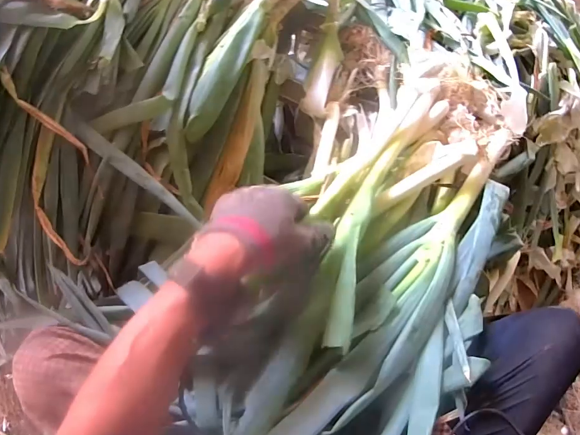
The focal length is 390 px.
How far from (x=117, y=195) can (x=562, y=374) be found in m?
0.61

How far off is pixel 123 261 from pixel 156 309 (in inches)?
9.93

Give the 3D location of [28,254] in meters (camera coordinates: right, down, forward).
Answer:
(-0.353, 0.041, 0.432)

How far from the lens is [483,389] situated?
38.9 cm

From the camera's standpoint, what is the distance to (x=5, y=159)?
39.4cm

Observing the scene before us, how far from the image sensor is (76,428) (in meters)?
0.22

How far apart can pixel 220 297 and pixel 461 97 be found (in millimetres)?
497

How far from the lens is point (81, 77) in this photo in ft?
1.45

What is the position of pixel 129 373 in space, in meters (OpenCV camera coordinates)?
(-0.118, 0.111, 0.246)

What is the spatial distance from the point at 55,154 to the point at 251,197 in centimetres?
28.7

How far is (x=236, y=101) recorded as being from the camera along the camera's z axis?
1.771 ft

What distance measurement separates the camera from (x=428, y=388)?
37.9cm

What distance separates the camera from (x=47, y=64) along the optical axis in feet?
1.44

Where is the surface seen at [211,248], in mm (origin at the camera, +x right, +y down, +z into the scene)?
(-64, 25, 311)

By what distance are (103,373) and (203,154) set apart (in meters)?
0.35

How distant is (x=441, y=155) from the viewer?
502 millimetres

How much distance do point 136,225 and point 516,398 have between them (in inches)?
20.83

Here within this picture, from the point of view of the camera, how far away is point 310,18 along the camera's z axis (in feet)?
2.13
